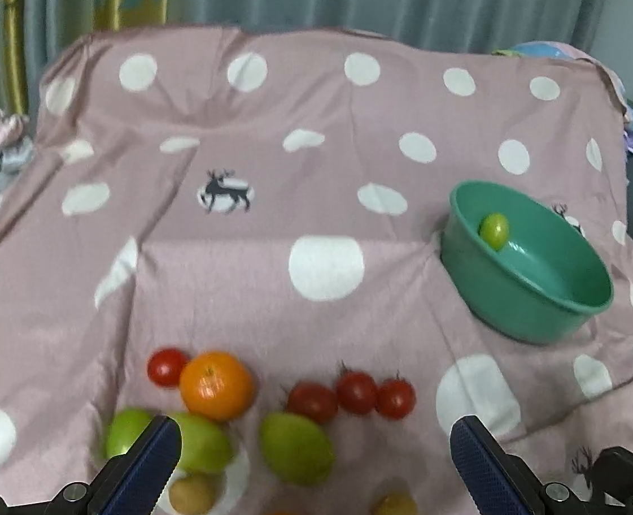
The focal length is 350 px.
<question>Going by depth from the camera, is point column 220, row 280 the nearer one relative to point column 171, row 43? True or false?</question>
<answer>True.</answer>
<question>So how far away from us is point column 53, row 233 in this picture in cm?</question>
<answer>Approx. 31.3 cm.</answer>
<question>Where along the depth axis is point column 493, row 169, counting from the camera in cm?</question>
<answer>Approx. 57.4 cm.</answer>
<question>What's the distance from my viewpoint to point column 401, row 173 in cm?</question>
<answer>Approx. 50.7 cm.</answer>
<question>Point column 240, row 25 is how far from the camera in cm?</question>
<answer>Approx. 52.3 cm.</answer>
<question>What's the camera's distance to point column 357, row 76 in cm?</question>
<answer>Approx. 56.1 cm.</answer>
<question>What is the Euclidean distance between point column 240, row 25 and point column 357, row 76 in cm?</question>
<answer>Approx. 23.2 cm.</answer>
